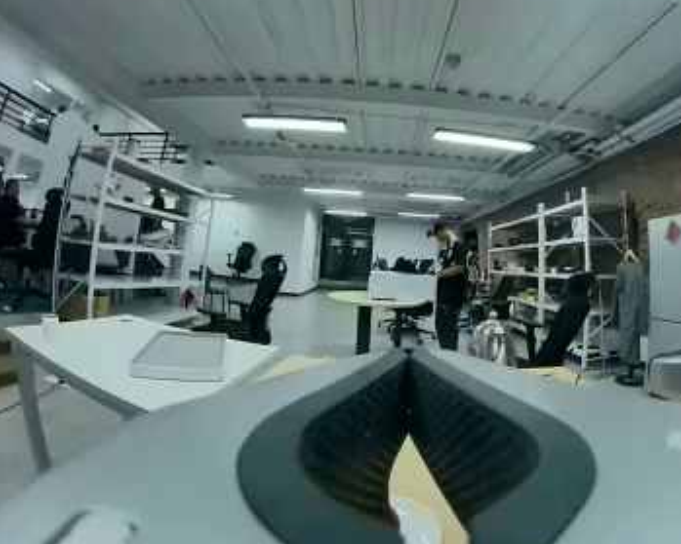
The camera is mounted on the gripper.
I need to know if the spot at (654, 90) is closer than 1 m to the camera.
no
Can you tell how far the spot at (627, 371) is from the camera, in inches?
85 in
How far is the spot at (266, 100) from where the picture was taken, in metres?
2.76 m
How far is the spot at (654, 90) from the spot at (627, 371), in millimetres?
2946 mm
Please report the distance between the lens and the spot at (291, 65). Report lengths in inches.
95 in
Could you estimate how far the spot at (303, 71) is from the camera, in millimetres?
2495 mm
